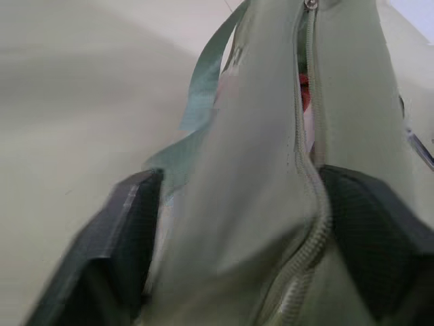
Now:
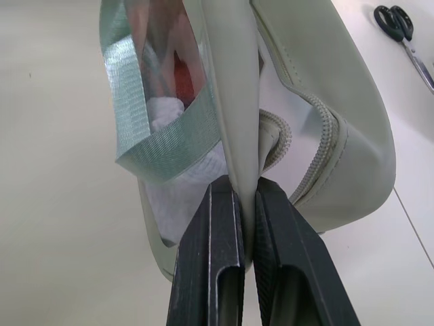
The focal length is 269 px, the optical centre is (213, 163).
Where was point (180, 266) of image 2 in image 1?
on the gripper
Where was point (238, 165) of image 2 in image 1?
moved
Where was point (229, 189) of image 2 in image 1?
on the gripper
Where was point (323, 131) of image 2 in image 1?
moved
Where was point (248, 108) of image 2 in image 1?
moved
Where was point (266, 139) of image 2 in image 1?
moved
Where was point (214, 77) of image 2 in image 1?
moved
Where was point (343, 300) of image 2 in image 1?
on the gripper
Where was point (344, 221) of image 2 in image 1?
out of view
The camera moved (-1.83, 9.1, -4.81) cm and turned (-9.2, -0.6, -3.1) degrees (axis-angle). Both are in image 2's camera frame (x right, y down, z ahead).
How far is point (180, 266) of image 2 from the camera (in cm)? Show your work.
Match in image 1: it moves with the camera, so can't triangulate
Estimated depth ≈ 6.0 cm
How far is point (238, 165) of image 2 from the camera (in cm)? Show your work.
Match in image 1: it moved, so can't triangulate
Estimated depth ≈ 7.7 cm
